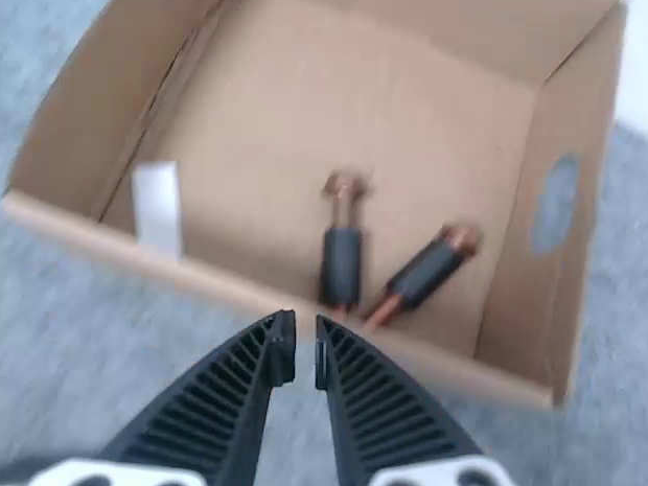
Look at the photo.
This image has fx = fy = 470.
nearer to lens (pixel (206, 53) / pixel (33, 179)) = pixel (33, 179)
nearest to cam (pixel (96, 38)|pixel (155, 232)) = pixel (96, 38)
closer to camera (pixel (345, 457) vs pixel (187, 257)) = pixel (345, 457)
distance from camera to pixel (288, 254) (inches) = 8.7
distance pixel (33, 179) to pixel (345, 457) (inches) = 5.5
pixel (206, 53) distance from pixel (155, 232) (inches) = 3.9
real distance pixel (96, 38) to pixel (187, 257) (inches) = 3.6
